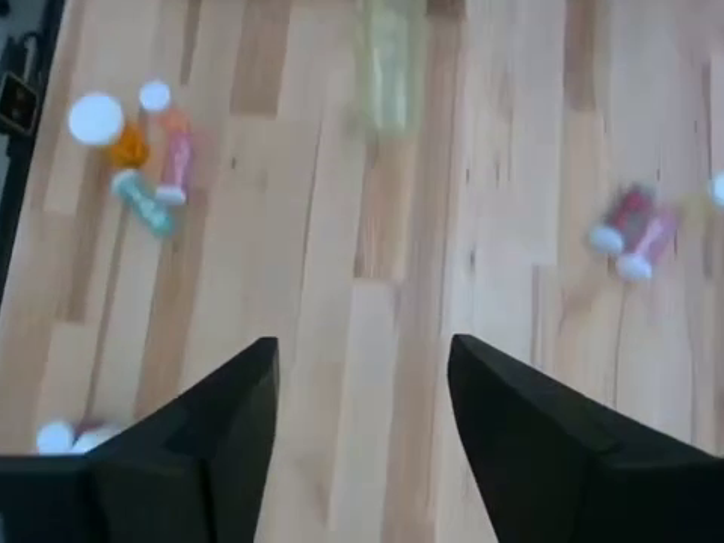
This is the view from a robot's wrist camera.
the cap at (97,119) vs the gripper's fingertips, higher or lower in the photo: higher
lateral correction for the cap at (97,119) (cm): left 19
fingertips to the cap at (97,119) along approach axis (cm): 32
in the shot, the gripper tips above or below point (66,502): above
